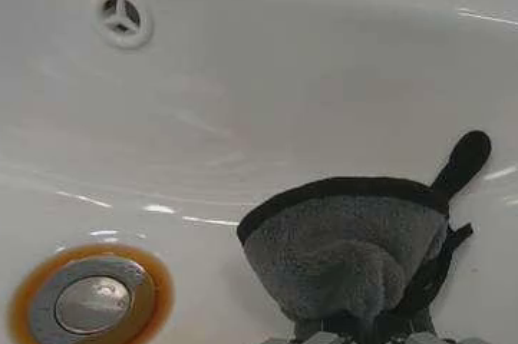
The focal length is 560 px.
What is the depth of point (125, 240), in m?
0.29
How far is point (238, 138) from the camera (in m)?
0.28
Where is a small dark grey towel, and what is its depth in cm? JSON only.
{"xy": [360, 247], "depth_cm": 20.4}
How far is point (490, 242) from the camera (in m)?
0.26
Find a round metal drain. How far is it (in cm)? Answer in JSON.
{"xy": [95, 304], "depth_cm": 27.0}
